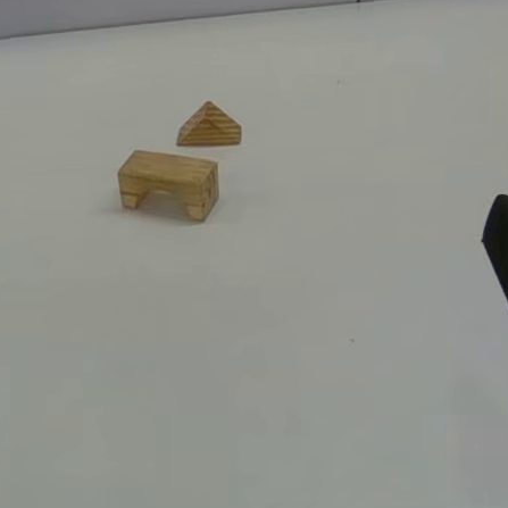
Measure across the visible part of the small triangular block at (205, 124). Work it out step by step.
True size ≈ 4.2 cm
Endpoints: (183, 124), (239, 124)
Size in pixels = 239 - 183 = 56 px
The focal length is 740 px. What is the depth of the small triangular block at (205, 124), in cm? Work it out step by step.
Depth = focal length × true size / size in pixels = 740 × 4.2 / 56 = 55.5 cm
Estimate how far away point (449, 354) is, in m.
0.386
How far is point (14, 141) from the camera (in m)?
0.582
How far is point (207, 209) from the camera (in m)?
0.487
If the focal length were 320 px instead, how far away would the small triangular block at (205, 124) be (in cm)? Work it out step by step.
Depth = focal length × true size / size in pixels = 320 × 4.2 / 56 = 24.0 cm
